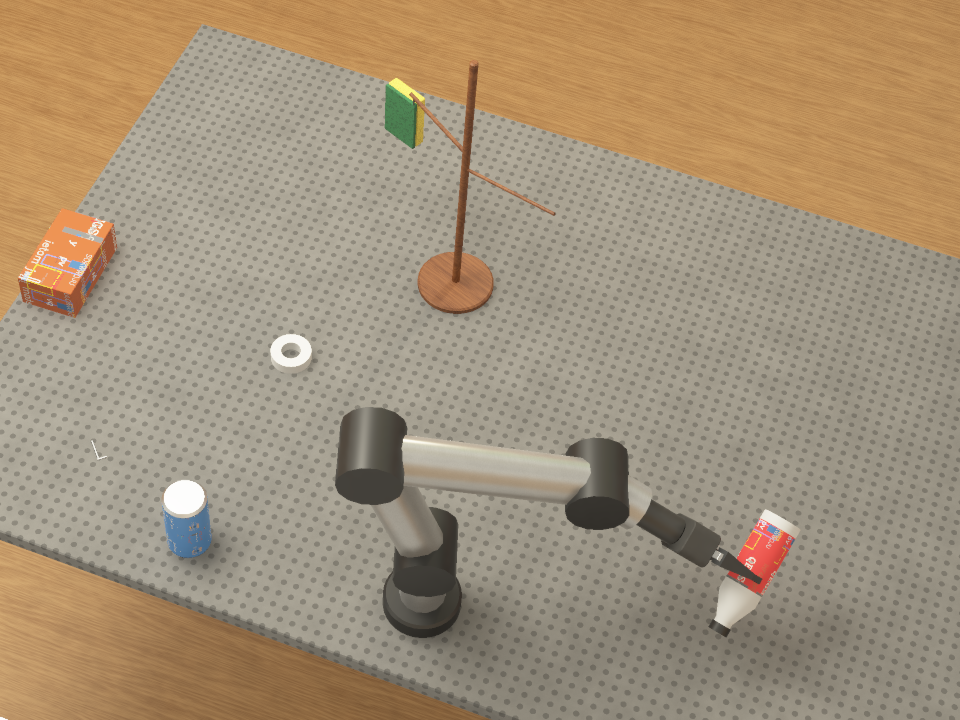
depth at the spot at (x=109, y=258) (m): 3.05
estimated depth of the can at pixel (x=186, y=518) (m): 2.64
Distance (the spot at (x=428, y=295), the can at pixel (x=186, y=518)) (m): 0.63
